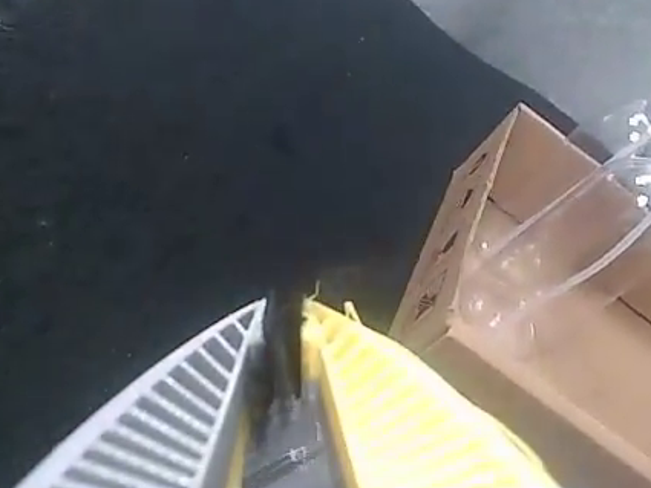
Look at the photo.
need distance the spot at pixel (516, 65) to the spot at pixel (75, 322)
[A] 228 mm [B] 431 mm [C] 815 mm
B
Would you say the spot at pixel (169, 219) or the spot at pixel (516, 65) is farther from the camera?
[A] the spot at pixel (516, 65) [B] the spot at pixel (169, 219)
A
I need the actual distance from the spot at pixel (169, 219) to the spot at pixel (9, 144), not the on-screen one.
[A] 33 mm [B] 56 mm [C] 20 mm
B
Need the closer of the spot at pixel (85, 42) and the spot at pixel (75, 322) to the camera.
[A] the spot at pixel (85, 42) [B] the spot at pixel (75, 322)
B
